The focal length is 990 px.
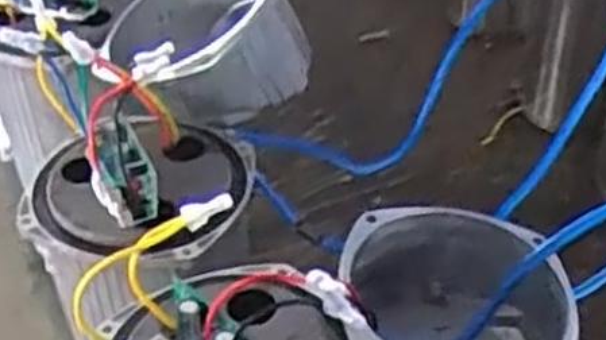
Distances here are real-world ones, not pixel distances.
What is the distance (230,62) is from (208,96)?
3.1 centimetres

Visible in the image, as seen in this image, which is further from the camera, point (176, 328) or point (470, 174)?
point (470, 174)

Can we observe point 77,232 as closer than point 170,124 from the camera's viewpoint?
Yes

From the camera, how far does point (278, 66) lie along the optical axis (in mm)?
654

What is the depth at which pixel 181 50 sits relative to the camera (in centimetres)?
62.5

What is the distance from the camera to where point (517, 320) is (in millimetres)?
600

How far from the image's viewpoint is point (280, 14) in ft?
2.137

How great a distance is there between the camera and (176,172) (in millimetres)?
640

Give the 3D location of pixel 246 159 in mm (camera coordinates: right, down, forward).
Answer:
(-37, -6, 657)

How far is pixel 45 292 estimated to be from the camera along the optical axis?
6.867ft

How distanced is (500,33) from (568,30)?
154 millimetres

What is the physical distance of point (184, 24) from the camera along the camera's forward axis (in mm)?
729

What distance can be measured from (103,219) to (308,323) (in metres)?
0.158

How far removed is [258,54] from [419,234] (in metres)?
0.155

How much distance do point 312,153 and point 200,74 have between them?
34.9cm

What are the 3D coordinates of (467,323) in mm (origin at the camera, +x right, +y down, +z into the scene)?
(99, 92, 586)

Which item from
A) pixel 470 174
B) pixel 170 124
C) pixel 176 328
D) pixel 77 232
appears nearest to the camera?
pixel 176 328

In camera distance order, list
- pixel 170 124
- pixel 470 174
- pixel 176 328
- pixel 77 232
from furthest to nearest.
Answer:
pixel 470 174, pixel 170 124, pixel 77 232, pixel 176 328

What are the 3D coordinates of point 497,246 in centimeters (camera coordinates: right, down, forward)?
(12.4, 4.9, 62.6)

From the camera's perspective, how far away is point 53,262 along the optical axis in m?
0.897

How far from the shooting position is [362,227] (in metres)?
0.578

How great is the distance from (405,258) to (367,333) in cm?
12.0
